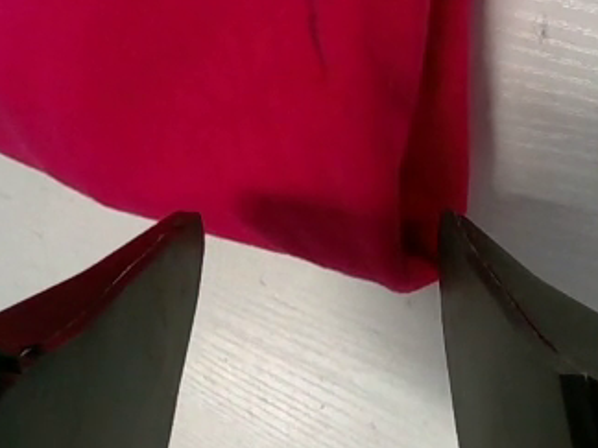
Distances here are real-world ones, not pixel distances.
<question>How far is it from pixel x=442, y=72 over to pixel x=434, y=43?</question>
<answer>about 0.6 cm</answer>
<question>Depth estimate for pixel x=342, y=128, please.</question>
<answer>about 15.0 cm</answer>
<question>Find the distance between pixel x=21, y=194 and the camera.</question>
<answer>about 30.0 cm</answer>
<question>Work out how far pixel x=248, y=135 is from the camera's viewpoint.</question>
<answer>about 16.3 cm</answer>
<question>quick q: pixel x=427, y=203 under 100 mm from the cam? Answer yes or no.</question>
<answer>no</answer>
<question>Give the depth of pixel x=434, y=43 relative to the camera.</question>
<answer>about 13.7 cm</answer>
